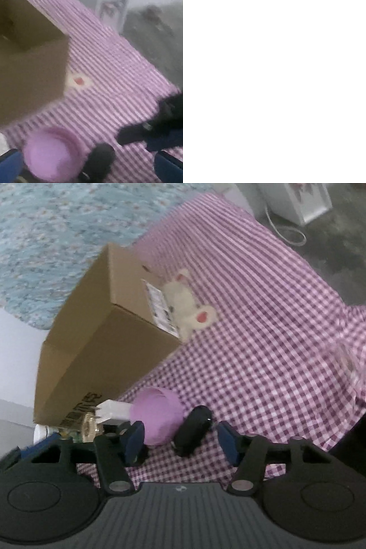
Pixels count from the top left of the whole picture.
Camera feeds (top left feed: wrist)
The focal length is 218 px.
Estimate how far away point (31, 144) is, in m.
0.259
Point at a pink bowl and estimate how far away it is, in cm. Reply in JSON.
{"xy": [53, 157], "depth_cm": 25.3}
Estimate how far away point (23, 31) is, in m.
0.334
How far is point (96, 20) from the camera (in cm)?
46.0
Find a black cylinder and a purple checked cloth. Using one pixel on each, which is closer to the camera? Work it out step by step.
Black cylinder: at (98, 165), depth ~ 24.0 cm
Purple checked cloth: at (116, 73), depth ~ 36.4 cm
Comparison: 24.0 < 36.4
Closer: black cylinder
